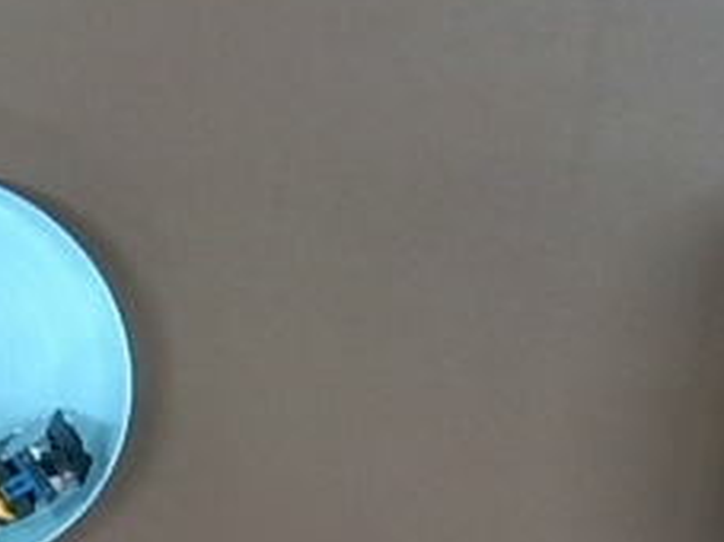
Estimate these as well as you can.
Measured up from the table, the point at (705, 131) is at 0 centimetres.
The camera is 54 centimetres above the table.
